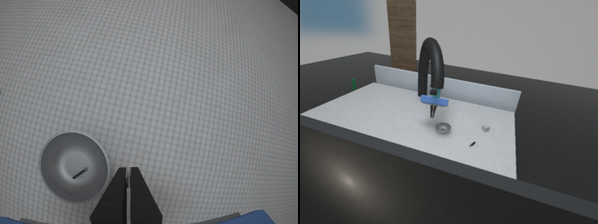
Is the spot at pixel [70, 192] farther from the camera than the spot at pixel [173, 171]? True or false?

false

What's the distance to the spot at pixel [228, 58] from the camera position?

approximately 29.2 centimeters

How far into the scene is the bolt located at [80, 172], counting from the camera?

approximately 20.8 centimeters

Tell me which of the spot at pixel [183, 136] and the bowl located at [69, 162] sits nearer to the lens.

the bowl located at [69, 162]

